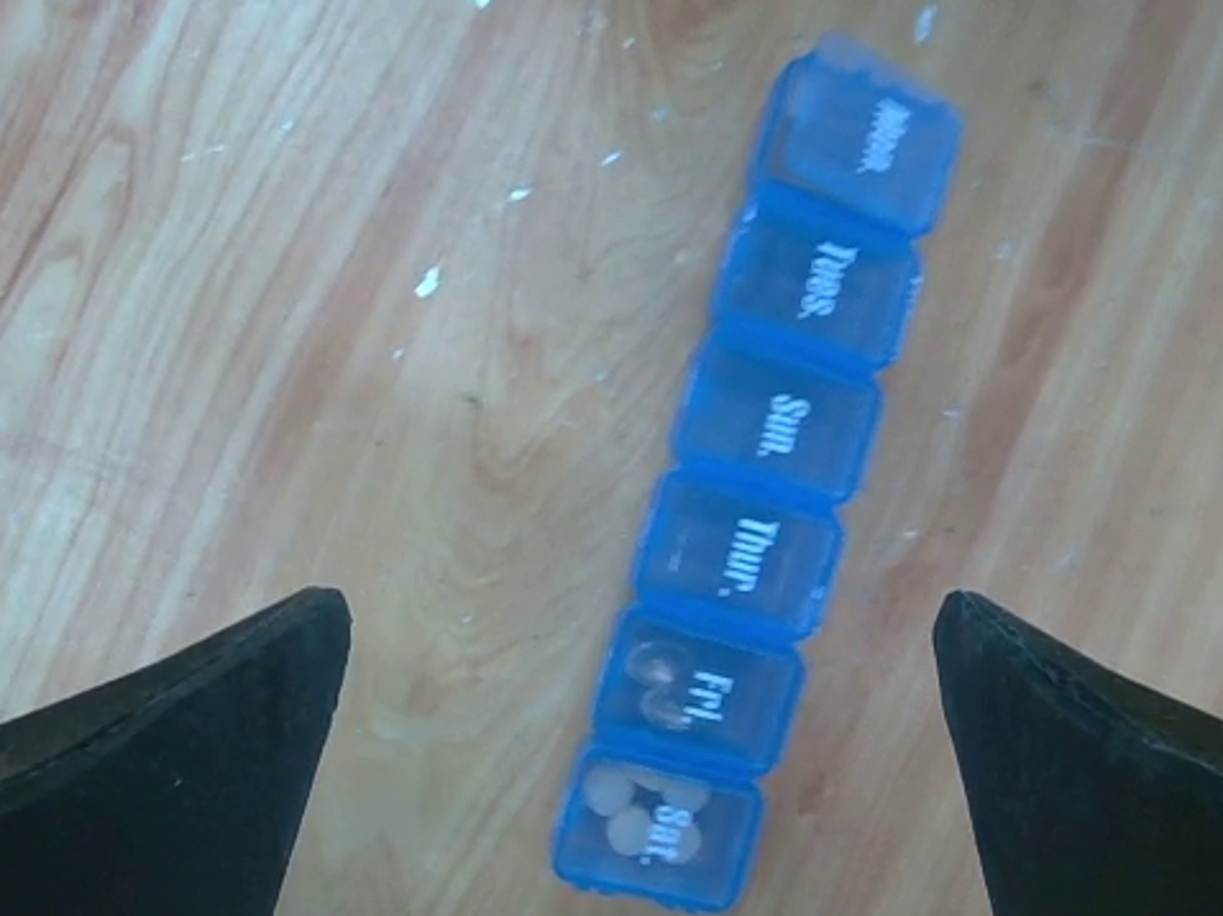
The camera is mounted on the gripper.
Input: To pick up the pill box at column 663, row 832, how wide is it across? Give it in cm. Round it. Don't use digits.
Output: Three centimetres.
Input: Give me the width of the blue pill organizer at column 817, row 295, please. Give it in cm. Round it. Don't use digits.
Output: Four centimetres.
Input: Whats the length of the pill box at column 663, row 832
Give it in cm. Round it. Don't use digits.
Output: Four centimetres.
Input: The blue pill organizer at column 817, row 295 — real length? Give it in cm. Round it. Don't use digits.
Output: Seventeen centimetres.
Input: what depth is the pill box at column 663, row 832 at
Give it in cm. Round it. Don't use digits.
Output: Twenty centimetres.
